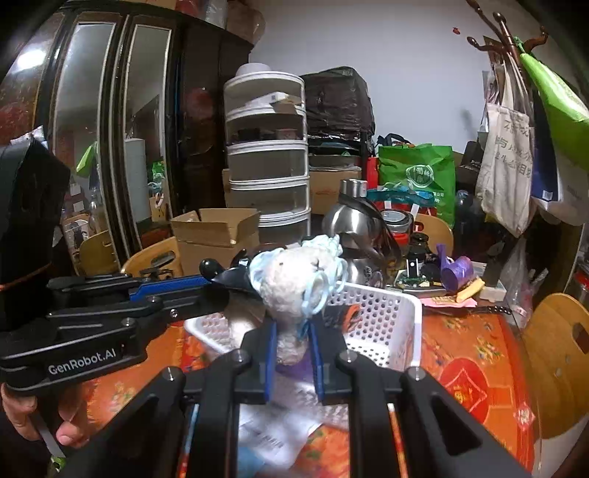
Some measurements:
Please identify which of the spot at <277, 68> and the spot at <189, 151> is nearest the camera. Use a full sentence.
For the spot at <277, 68> versus the spot at <189, 151>, closer to the camera is the spot at <189, 151>.
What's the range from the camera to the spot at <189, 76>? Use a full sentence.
In camera coordinates, the spot at <189, 76> has a depth of 77.5 centimetres.
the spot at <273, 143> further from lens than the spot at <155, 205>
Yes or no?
No.
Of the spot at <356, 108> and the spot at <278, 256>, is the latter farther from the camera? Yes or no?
No.
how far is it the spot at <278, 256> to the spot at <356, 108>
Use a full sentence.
A straight line from the spot at <278, 256> to the spot at <356, 108> would be 99.9 centimetres long.
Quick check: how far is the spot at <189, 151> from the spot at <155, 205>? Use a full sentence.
The direct distance between the spot at <189, 151> and the spot at <155, 205> works out to 103.9 centimetres.
